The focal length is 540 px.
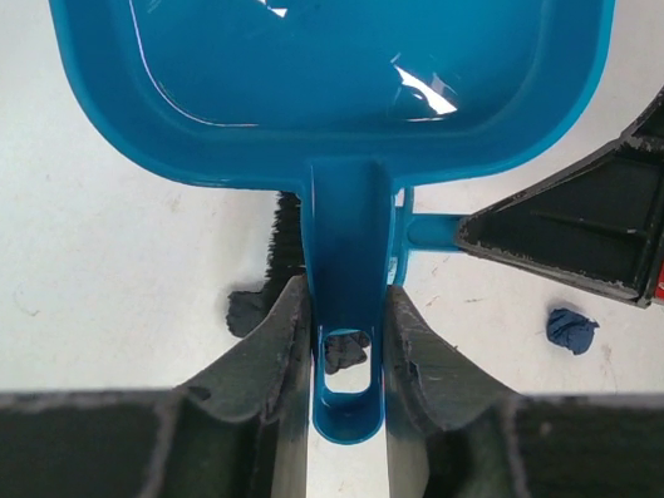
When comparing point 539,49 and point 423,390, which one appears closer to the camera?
point 423,390

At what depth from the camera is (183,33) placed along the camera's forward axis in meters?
0.131

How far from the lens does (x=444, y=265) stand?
1.201ft

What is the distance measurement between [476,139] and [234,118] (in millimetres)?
60

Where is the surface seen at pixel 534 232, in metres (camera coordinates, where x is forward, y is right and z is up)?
(0.231, 0.088, 0.007)

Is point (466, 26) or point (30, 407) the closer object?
point (30, 407)

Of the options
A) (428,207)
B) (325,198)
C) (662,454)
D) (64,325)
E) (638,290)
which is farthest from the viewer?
(428,207)

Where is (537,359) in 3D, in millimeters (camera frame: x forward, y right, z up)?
(379, 147, -79)

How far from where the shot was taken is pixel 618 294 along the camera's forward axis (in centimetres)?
21.0

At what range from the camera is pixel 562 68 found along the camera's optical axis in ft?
0.397

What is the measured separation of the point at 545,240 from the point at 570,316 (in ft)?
0.601

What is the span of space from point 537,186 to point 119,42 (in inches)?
7.04

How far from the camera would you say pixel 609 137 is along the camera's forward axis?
16.87 inches

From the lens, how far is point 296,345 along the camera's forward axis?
100 millimetres

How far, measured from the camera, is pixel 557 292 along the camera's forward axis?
1.284 ft

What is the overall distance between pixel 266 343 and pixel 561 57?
9.3 centimetres

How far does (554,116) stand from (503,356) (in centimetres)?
28.1

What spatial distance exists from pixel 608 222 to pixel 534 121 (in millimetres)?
113

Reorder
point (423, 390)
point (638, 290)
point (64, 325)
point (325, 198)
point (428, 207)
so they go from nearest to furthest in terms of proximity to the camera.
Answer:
point (423, 390) < point (325, 198) < point (638, 290) < point (64, 325) < point (428, 207)

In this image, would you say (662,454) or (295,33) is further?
(295,33)

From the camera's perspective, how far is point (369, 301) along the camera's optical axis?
13.0 cm

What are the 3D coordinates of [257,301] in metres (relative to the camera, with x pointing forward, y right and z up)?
(0.322, -0.043, -0.031)

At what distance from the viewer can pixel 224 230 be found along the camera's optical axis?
325mm
